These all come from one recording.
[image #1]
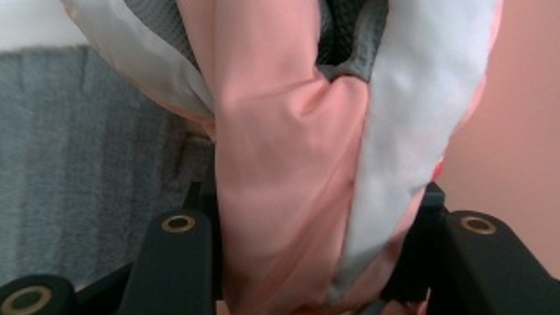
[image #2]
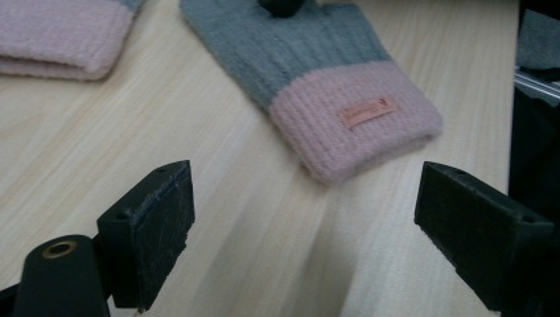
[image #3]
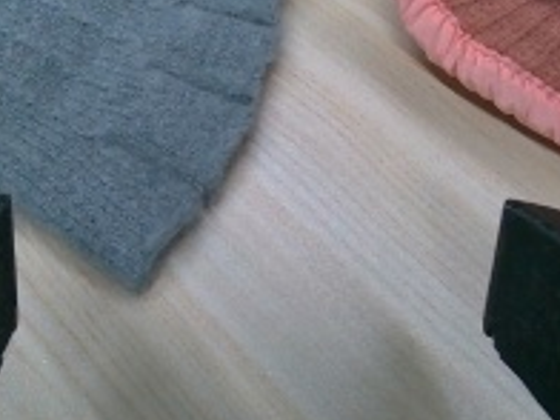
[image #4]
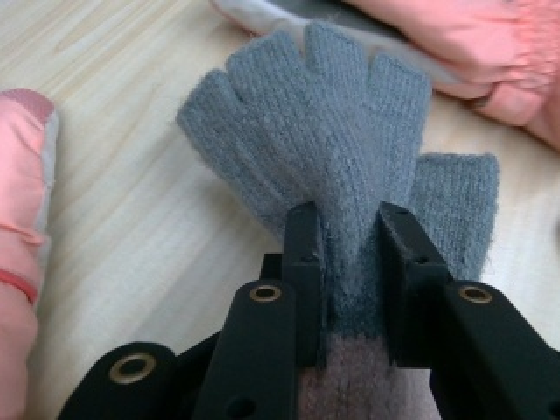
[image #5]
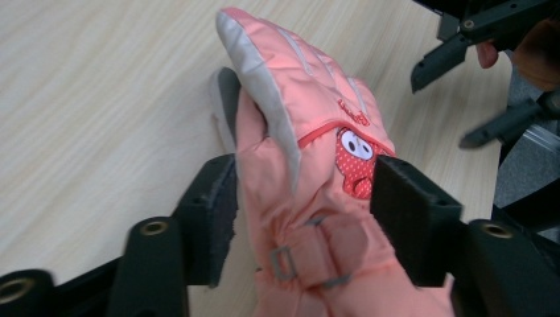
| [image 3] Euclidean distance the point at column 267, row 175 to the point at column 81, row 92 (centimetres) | 4.6 |
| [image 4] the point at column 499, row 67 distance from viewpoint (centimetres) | 15.1 |
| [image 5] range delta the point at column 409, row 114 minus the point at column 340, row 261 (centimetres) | 15.8 |
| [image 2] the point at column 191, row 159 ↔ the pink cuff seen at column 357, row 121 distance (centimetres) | 8.5 |
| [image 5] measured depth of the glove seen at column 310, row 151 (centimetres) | 12.1 |
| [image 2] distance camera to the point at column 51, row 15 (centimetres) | 15.5 |
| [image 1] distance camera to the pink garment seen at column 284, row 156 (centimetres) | 6.8 |
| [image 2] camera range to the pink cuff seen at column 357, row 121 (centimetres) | 14.3 |
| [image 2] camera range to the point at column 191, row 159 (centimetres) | 14.4 |
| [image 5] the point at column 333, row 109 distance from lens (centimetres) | 13.6 |
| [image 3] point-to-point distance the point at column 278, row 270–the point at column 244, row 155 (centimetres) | 2.8 |
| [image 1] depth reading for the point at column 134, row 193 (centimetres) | 17.7 |
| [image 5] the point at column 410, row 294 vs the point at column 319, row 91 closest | point at column 410, row 294 |
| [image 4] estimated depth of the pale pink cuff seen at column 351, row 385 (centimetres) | 7.8 |
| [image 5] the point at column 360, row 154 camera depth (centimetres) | 14.3 |
